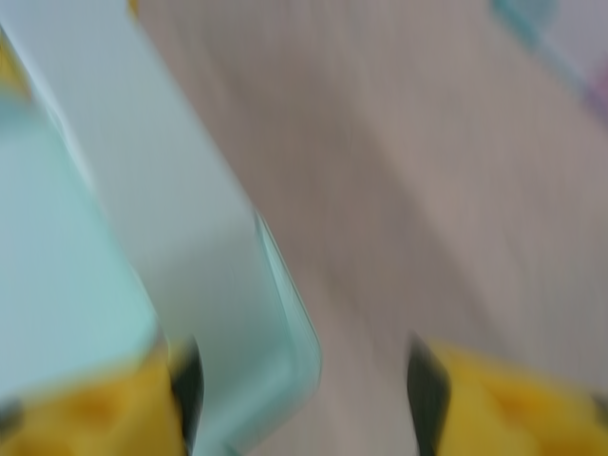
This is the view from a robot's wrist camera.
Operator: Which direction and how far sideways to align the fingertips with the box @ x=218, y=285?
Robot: Probably 2.5 cm to the left.
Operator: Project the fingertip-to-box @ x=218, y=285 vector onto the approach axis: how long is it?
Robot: 2.1 cm ahead.
